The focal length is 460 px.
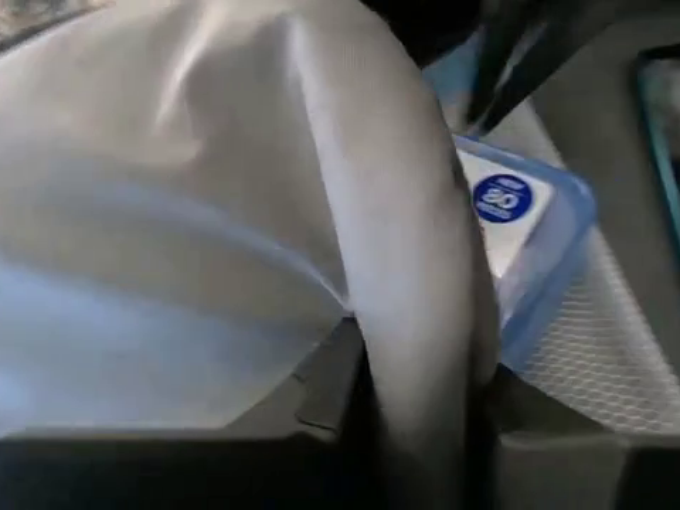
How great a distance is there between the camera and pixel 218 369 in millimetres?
148

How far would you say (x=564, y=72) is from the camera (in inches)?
11.71

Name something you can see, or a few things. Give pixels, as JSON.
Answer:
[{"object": "round blue label", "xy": [505, 199]}]

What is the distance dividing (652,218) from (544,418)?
22.1cm

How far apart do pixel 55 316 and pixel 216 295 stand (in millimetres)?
58

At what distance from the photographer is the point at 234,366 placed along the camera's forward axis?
146 mm

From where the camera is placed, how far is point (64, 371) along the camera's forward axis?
15.5cm

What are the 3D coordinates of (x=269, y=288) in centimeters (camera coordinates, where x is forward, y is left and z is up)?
(14.0, 2.1, -1.0)

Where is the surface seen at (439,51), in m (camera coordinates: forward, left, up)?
(0.151, -0.033, 0.067)

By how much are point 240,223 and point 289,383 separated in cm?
7.6

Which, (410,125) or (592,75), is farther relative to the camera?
(592,75)

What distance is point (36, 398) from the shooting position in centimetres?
15.7

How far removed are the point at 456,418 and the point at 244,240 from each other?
0.089 m

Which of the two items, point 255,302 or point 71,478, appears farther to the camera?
point 255,302

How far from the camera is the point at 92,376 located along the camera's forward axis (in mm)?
153

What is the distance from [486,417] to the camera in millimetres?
63

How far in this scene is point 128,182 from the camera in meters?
0.143

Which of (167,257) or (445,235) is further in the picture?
(167,257)
